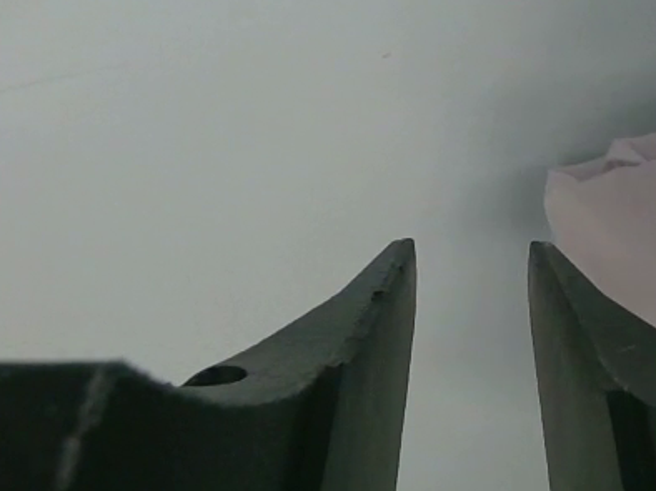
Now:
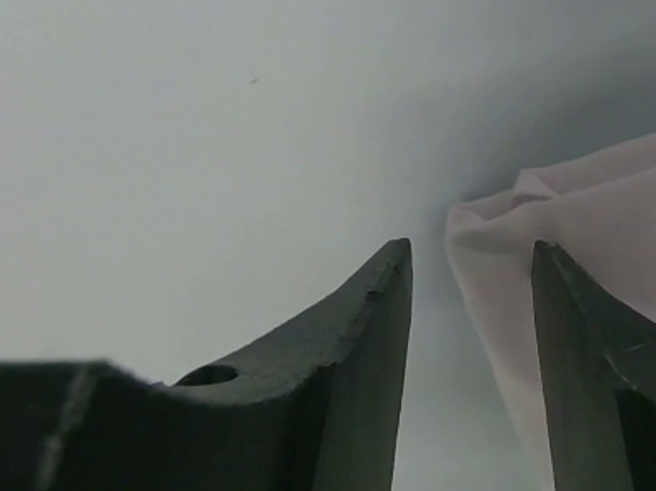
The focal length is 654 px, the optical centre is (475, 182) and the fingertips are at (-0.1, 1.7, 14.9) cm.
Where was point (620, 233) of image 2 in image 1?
out of view
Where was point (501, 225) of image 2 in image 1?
[592, 187]
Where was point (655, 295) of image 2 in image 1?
out of view
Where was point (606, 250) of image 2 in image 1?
out of view
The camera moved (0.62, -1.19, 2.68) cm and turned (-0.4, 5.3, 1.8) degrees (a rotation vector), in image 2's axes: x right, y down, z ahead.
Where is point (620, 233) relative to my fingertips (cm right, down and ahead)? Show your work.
In image 1: out of view, so can't triangulate
Estimated depth ≈ 15.9 cm
Right of the camera = (x − centre x) × depth ÷ focal length = (620 − 475) × 15.9 ÷ 654 = 3.5 cm
Down from the camera = (y − centre y) × depth ÷ focal length = (233 − 182) × 15.9 ÷ 654 = 1.2 cm
From the fingertips = (right, down, depth) − fingertips = (3.5, 1.2, 15.9) − (-0.1, 1.7, 14.9) = (3.6, -0.5, 1.0) cm
Between the fingers? maybe
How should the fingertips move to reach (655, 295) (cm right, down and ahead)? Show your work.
In image 1: out of view, so can't triangulate
Estimated depth ≈ 16.0 cm
Right of the camera = (x − centre x) × depth ÷ focal length = (655 − 475) × 16.0 ÷ 654 = 4.4 cm
Down from the camera = (y − centre y) × depth ÷ focal length = (295 − 182) × 16.0 ÷ 654 = 2.8 cm
From the fingertips = (right, down, depth) − fingertips = (4.4, 2.8, 16.0) − (-0.1, 1.7, 14.9) = (4.5, 1.1, 1.1) cm
Between the fingers? maybe
